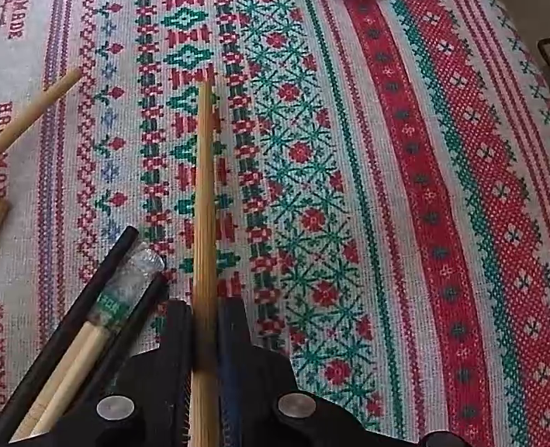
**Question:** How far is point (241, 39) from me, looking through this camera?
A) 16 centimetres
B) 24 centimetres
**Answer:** A

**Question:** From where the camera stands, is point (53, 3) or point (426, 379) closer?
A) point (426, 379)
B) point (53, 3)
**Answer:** A

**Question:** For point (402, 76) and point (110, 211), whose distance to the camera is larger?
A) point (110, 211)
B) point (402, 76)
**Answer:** B

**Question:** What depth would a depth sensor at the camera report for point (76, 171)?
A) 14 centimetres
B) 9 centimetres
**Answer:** A

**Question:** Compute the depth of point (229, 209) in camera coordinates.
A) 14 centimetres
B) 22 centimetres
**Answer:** A

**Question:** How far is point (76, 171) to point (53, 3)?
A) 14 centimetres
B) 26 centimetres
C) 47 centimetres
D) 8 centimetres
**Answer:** D

